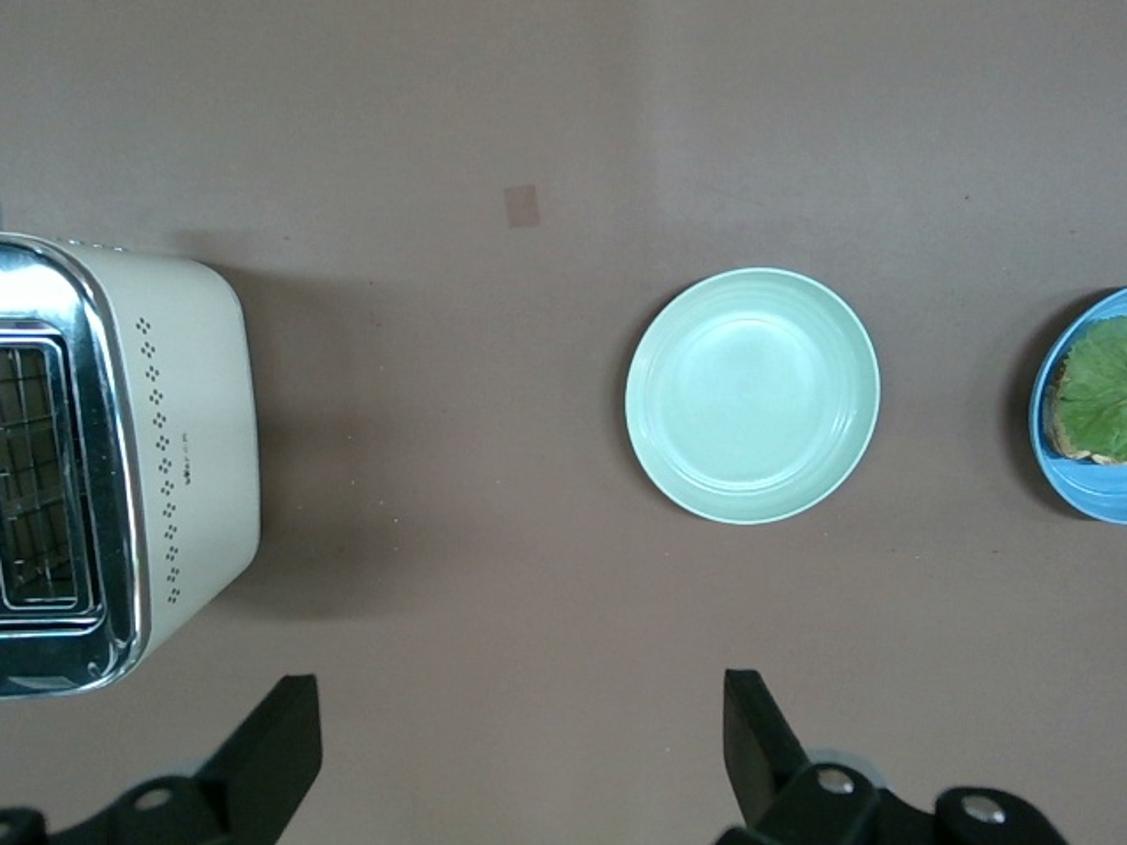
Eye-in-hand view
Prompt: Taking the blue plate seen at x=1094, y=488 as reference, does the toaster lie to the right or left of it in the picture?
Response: Left.

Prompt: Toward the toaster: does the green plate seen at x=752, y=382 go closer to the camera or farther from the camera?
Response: Closer.

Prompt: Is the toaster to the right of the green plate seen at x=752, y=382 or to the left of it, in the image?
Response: Left.

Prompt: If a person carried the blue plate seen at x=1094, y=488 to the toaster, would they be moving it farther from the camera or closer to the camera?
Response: Closer.

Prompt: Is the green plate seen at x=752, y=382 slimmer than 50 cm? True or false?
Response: True.

